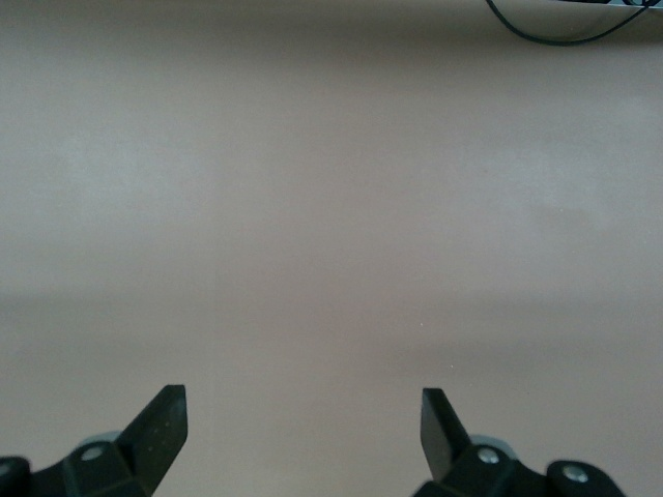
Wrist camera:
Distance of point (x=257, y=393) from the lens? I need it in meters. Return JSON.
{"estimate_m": 0.590}
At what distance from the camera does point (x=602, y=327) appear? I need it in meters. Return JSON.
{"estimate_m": 0.599}
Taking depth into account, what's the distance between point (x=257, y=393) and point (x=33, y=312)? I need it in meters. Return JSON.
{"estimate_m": 0.340}
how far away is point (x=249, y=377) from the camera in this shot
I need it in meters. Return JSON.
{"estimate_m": 0.587}
